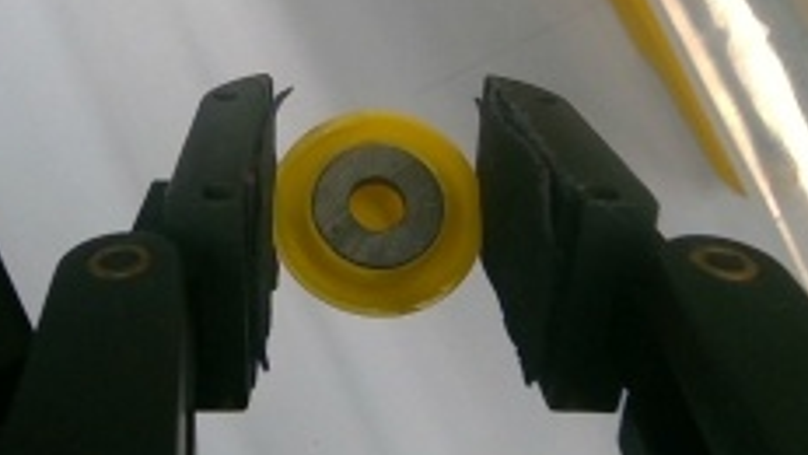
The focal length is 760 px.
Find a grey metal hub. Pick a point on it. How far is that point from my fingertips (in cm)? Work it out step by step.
Where the fingertips would meet: pixel (376, 180), depth ≈ 11.2 cm
Grey metal hub: pixel (372, 166), depth ≈ 9.4 cm
Ahead = object depth − fingertip depth = 9.4 − 11.2 = -1.8 cm
Right of the fingertips ≈ -0.2 cm
Down from the fingertips ≈ -0.3 cm
Straight-line distance = √(ahead² + right² + down²) = √((-1.8)² + (-0.2)² + (-0.3)²) = 1.8 cm
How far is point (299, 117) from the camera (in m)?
0.37
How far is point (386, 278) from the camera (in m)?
0.09
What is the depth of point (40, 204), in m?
0.36
